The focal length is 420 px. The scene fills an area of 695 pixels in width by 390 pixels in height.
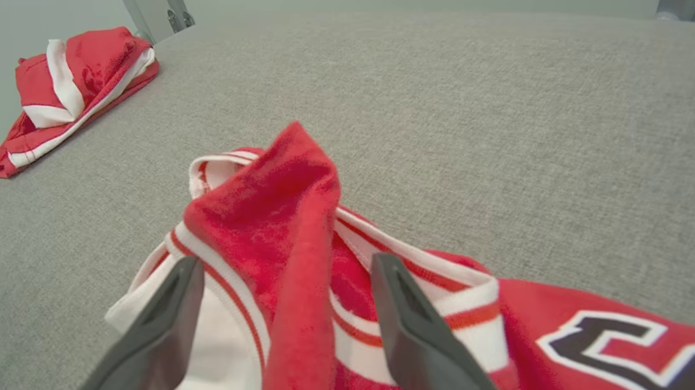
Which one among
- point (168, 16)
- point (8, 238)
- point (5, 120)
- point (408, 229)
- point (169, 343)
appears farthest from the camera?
point (168, 16)

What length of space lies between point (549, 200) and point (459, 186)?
0.04m

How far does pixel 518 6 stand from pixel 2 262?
27.44 inches

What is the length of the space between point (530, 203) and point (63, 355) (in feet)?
0.77

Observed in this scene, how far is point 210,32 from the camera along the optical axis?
1.621ft

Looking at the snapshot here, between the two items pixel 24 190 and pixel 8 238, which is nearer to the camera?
pixel 8 238

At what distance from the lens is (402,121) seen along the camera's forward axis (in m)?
0.26

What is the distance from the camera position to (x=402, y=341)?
0.08m

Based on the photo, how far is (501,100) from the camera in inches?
10.20

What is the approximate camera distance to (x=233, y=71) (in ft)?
1.24

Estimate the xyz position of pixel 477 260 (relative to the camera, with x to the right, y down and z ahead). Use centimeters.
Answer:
(5.1, 2.7, 17.9)

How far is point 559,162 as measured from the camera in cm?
21.2

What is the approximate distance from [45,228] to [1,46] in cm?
76.8

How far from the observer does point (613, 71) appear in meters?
0.27

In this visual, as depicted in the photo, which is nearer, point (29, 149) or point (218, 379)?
point (218, 379)

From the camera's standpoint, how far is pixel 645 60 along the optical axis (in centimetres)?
27.1

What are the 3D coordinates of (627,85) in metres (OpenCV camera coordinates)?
(0.145, -0.057, 0.251)

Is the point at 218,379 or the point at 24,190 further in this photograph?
the point at 24,190

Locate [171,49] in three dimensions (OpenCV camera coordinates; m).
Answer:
(-0.205, -0.171, 0.482)

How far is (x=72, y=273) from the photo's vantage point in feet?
0.75

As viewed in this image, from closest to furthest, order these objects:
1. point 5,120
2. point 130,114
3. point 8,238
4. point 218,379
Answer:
point 218,379
point 8,238
point 130,114
point 5,120

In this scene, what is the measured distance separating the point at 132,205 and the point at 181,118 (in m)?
0.10

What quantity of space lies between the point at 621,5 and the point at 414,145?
1.664ft
